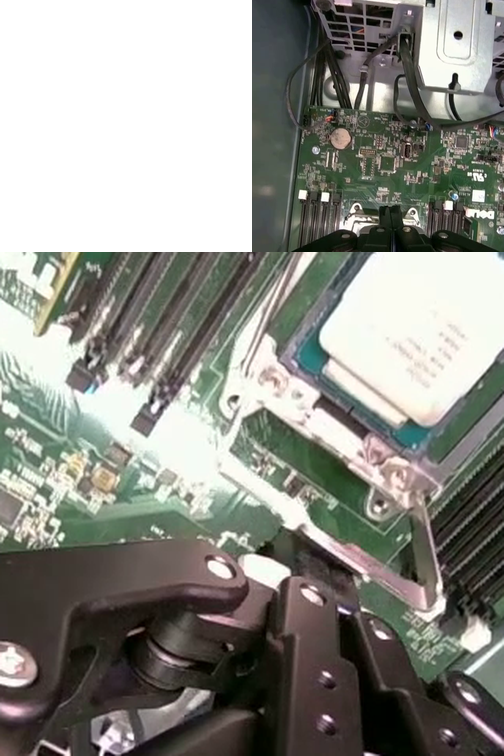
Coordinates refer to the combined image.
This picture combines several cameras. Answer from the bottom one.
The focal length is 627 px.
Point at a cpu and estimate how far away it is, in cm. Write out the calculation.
Pixel: (426, 322)
Edges: (364, 267), (490, 364)
Span in the image = sqrt((490 - 364)^2 + (364 - 267)^2) = 159 px
Physical span ≈ 4.3 cm
Distance from the camera = focal length * physical span / span in the image = 627 * 4.3 / 159 = 17.0 cm
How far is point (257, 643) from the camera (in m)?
0.120
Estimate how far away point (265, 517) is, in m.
0.206
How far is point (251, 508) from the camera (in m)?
0.204
